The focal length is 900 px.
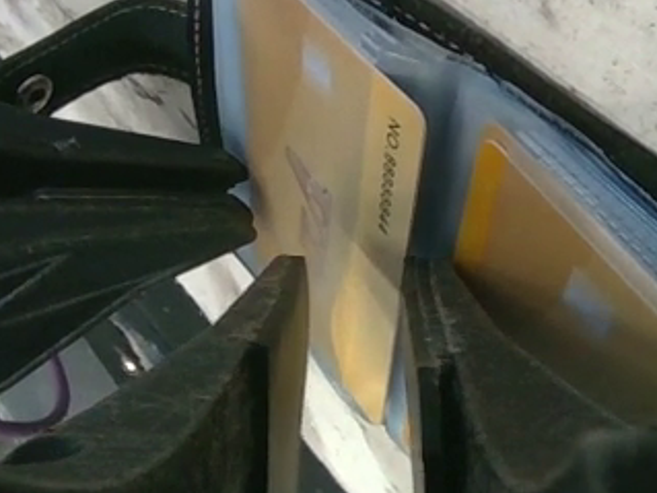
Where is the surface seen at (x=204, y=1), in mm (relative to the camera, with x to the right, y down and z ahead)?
(-24, -48, 173)

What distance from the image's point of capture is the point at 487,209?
0.129 metres

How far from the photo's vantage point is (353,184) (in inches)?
6.04

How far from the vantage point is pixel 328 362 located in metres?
0.199

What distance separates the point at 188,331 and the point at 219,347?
0.201m

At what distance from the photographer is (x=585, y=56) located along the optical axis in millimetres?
112

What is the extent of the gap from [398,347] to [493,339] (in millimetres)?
66

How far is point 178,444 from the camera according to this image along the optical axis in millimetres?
75

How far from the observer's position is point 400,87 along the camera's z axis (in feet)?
0.423

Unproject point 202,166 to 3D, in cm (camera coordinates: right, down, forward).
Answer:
(-2.6, -1.7, 18.8)

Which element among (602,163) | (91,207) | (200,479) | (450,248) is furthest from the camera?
(91,207)

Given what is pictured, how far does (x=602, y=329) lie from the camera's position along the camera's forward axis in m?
0.117

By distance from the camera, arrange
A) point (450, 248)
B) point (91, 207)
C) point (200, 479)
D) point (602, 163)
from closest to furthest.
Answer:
point (200, 479)
point (602, 163)
point (450, 248)
point (91, 207)

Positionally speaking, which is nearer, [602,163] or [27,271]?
[602,163]

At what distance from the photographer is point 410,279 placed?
5.19 inches

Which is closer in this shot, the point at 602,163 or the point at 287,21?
the point at 602,163

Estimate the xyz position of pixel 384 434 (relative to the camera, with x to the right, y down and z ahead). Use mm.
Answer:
(13, 43, 213)

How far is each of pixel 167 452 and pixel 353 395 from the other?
5.01 inches

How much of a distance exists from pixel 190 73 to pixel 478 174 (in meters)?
0.088

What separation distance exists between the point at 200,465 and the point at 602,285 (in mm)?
64

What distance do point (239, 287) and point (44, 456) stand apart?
0.175 m

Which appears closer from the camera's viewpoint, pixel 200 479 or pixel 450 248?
pixel 200 479

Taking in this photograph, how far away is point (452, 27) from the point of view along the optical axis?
0.127 metres
